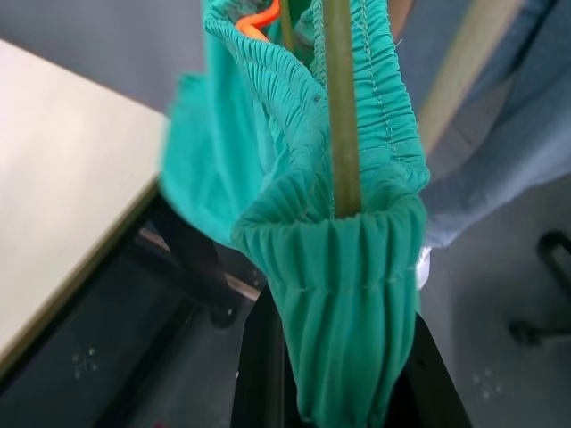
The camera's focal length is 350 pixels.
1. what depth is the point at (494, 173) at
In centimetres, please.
About 67 cm.
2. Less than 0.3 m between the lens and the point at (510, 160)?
nope
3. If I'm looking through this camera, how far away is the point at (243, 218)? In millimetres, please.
67 mm, roughly.
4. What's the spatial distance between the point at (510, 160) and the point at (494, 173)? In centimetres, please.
About 4 cm, straight-line.
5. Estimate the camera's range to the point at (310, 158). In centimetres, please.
Estimated at 8 cm.
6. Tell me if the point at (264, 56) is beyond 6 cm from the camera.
yep
